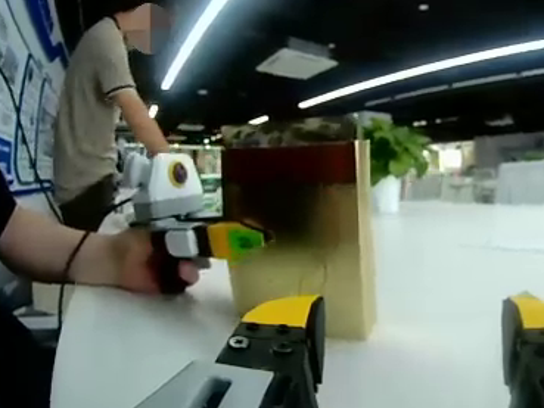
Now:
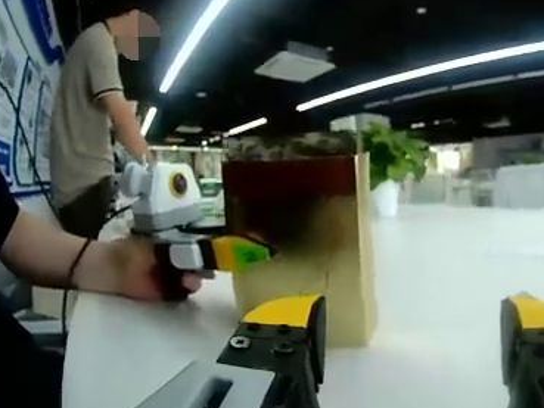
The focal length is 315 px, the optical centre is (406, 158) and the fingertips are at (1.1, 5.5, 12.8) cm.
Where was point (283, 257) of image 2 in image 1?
[280, 246]
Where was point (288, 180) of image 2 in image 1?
[286, 167]
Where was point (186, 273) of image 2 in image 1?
[182, 261]
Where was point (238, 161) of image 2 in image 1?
[236, 148]
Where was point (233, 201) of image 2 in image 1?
[231, 188]
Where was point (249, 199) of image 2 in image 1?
[247, 186]
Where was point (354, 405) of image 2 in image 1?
[352, 400]
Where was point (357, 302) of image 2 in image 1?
[356, 295]
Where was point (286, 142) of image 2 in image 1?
[285, 128]
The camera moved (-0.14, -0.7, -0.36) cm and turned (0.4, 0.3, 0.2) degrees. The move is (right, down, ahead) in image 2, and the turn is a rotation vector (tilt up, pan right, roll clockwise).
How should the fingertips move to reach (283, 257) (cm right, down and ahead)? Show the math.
Same point in image 1: (280, 246)
Lens distortion: too large to triangulate
Estimated depth: about 23.0 cm
Right of the camera: about -9.9 cm
Down from the camera: about 8.0 cm
Offset = (right, down, depth) - fingertips = (-9.9, 8.0, 23.0) - (1.1, 5.5, 12.8) = (-11.0, 2.5, 10.2) cm
Between the fingers? no
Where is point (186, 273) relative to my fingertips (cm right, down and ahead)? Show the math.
Same point in image 1: (182, 261)
Lens distortion: too large to triangulate
Estimated depth: about 23.6 cm
Right of the camera: about -21.7 cm
Down from the camera: about 11.3 cm
Offset = (right, down, depth) - fingertips = (-21.7, 11.3, 23.6) - (1.1, 5.5, 12.8) = (-22.8, 5.8, 10.8) cm
Between the fingers? no
